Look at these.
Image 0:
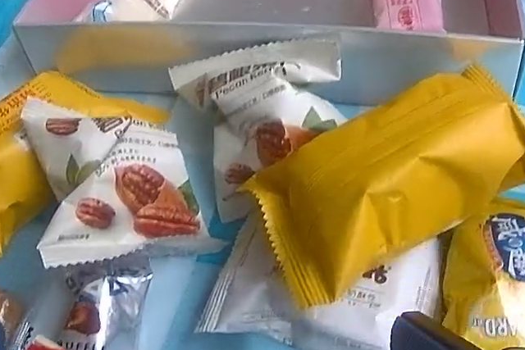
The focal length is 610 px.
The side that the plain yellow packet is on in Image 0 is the right.
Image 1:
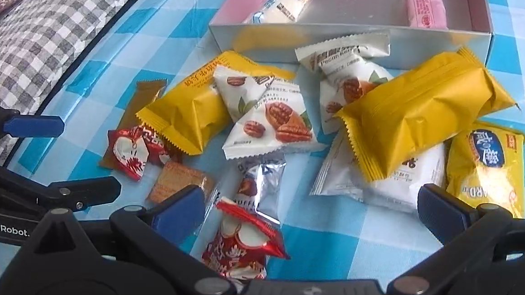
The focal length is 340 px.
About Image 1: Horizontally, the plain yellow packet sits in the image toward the right.
